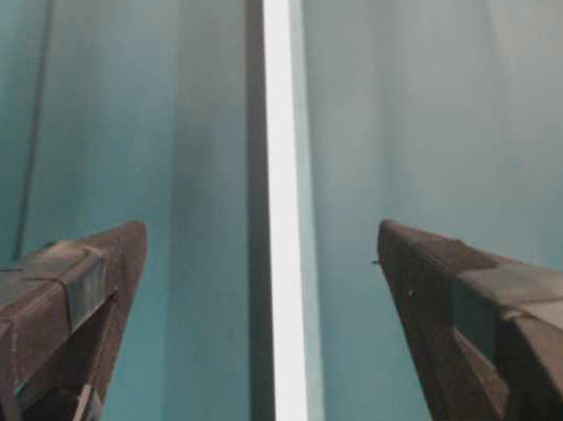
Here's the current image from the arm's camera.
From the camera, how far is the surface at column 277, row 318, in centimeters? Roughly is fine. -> The surface at column 277, row 318 is at a depth of 40 centimeters.
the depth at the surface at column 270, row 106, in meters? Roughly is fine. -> In camera coordinates, the surface at column 270, row 106 has a depth of 0.47 meters.
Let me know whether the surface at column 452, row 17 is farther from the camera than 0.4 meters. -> yes
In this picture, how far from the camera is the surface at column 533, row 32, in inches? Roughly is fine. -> The surface at column 533, row 32 has a depth from the camera of 20 inches.
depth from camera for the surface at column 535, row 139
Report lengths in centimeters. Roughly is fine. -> The camera is separated from the surface at column 535, row 139 by 46 centimeters.
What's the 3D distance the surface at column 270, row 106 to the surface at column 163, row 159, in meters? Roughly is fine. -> The vector from the surface at column 270, row 106 to the surface at column 163, row 159 has a length of 0.08 meters.
